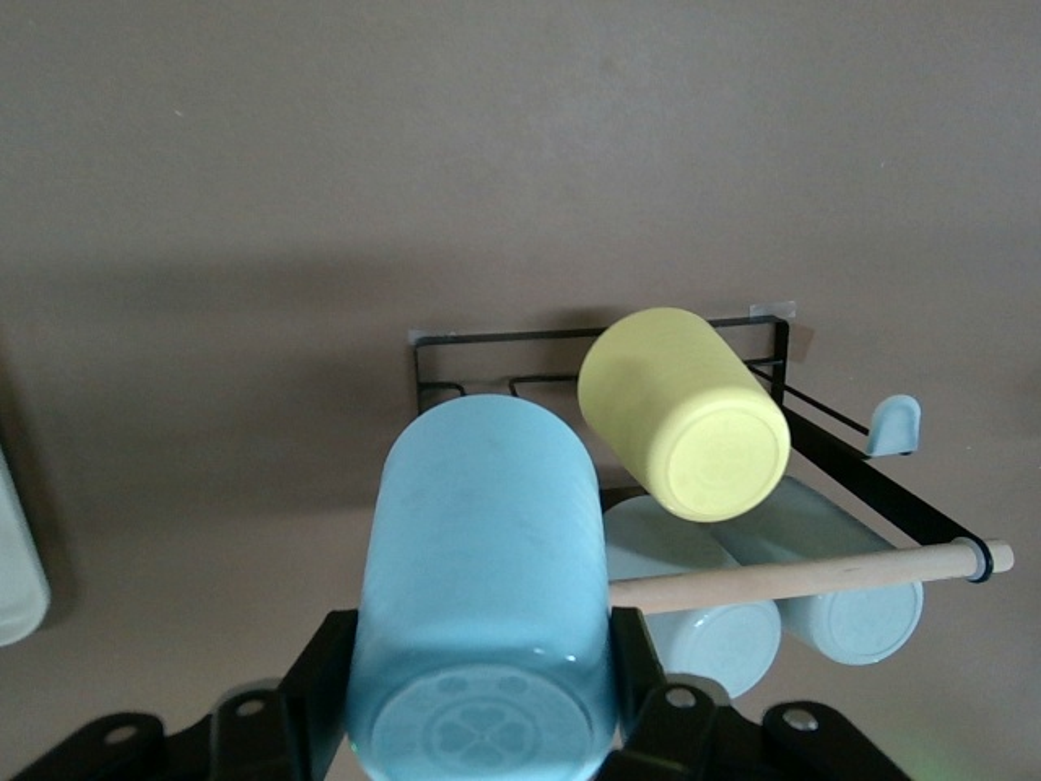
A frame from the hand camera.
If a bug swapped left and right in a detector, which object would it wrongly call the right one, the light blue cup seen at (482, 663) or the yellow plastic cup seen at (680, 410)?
The light blue cup
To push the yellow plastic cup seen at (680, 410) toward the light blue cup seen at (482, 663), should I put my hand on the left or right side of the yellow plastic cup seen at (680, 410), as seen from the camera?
Right
